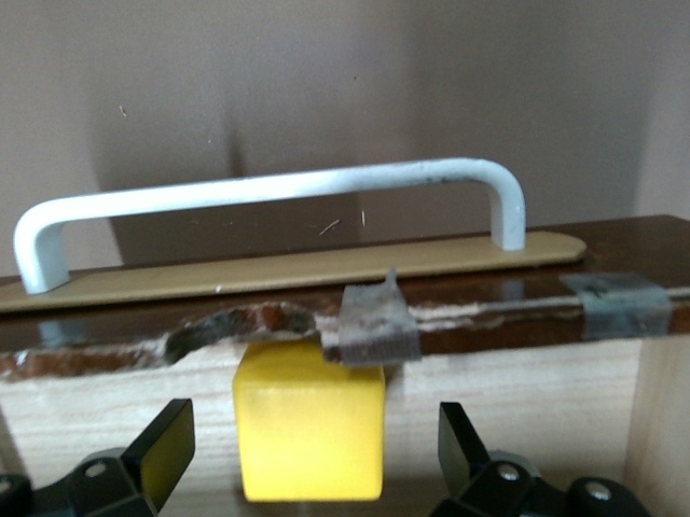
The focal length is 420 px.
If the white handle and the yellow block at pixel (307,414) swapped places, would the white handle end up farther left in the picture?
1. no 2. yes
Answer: 1.
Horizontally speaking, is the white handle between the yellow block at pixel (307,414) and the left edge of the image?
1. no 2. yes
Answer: 2.
